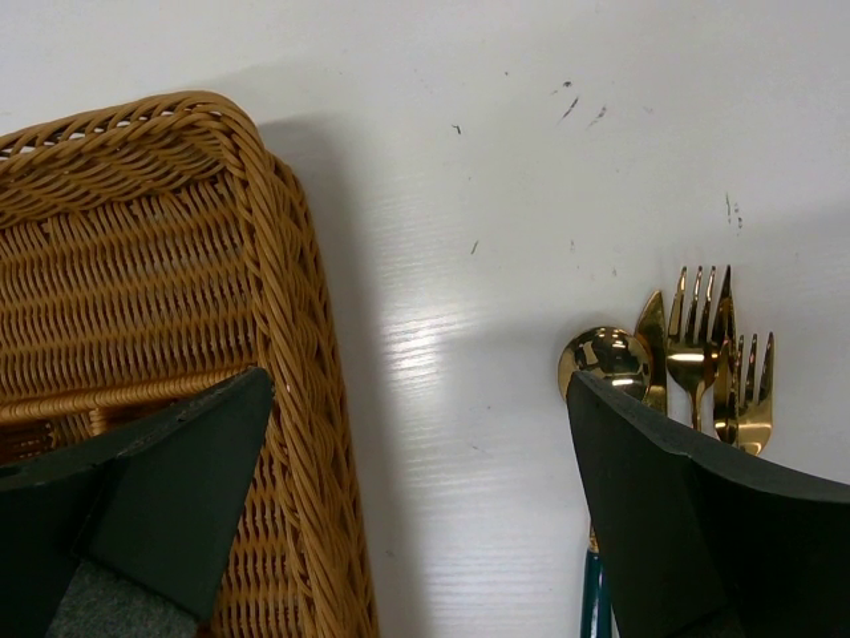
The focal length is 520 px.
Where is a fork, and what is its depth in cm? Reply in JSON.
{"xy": [692, 351], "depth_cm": 23.0}
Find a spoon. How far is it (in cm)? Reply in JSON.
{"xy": [603, 351], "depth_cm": 21.4}
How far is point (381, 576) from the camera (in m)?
0.265
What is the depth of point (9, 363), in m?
0.309
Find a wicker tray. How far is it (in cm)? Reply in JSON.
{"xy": [161, 265], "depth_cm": 28.7}
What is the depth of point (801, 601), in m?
0.058
